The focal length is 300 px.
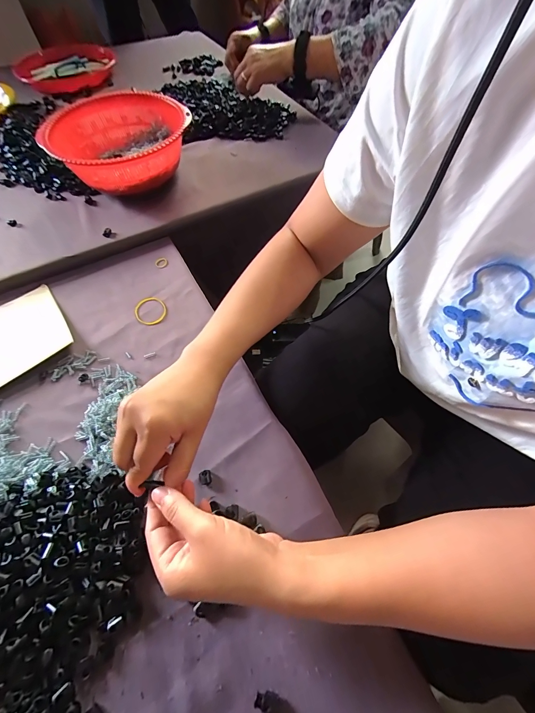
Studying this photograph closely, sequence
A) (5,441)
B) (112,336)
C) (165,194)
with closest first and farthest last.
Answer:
1. (5,441)
2. (112,336)
3. (165,194)

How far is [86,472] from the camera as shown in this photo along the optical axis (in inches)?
12.97

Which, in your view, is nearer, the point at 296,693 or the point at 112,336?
the point at 296,693

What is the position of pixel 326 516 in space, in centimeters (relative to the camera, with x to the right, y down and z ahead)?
(6.1, 16.7, 31.2)

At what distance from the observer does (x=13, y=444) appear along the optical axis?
1.139ft

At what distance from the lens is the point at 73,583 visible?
272 millimetres

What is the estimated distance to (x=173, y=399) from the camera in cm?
24.9

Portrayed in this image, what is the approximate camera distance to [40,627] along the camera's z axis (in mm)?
257

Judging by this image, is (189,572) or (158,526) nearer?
(189,572)

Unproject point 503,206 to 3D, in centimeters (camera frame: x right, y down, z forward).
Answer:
(15.5, -9.8, 19.6)

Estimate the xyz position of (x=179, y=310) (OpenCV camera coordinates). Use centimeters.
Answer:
(-13.2, -6.9, 44.6)

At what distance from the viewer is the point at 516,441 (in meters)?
0.316

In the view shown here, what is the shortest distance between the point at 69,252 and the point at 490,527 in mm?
630

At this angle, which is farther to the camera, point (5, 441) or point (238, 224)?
point (238, 224)

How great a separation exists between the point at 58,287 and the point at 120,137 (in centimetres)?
37.6

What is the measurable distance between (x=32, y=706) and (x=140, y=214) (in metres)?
0.600

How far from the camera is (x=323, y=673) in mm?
256

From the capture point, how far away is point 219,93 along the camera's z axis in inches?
27.18

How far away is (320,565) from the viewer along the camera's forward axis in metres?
0.215

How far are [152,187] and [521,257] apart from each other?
0.556 m

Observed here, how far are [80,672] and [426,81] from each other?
51.5 centimetres

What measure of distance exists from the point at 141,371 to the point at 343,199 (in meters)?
0.315

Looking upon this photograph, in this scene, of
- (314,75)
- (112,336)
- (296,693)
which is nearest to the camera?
(296,693)
